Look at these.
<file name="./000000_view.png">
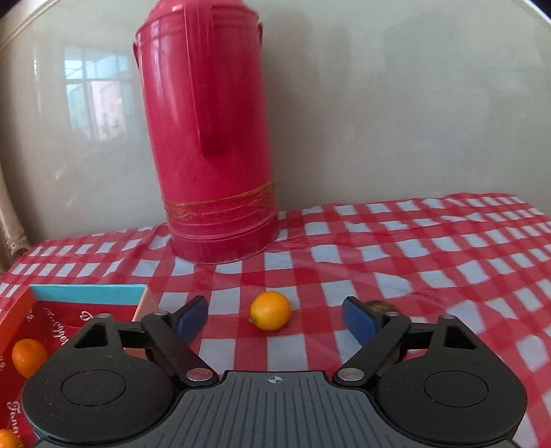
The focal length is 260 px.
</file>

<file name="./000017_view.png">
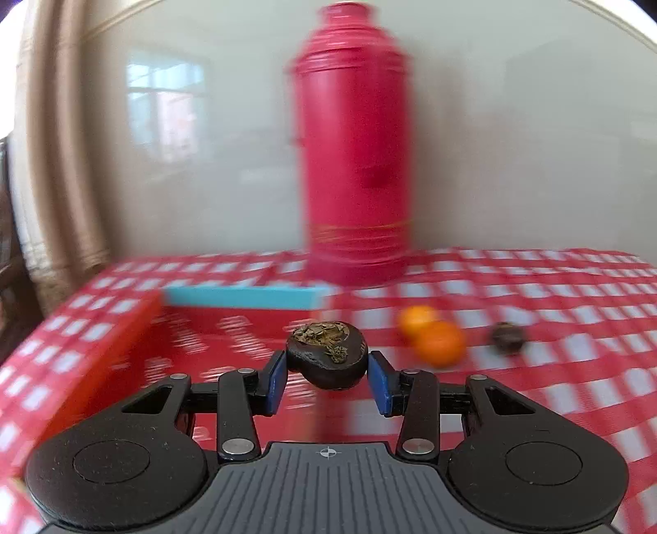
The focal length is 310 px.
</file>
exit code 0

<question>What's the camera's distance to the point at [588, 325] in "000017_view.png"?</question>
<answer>approximately 25.7cm</answer>
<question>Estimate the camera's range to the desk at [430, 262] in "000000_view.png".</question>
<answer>approximately 25.4cm</answer>
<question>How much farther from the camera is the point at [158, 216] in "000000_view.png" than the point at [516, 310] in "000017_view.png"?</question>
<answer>12.2cm</answer>
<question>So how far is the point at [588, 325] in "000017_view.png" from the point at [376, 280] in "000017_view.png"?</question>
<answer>approximately 27.5cm</answer>
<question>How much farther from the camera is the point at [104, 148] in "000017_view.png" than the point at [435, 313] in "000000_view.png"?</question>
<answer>27.0cm</answer>
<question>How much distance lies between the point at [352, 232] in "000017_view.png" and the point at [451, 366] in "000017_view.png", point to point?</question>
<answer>approximately 18.3cm</answer>
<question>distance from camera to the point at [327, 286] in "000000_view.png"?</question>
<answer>approximately 24.4cm</answer>
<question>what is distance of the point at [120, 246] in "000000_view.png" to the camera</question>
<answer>approximately 34.6cm</answer>
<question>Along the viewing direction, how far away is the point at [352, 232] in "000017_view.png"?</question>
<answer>approximately 34.7cm</answer>
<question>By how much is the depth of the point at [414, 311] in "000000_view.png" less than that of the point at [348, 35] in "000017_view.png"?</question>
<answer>4.8cm</answer>
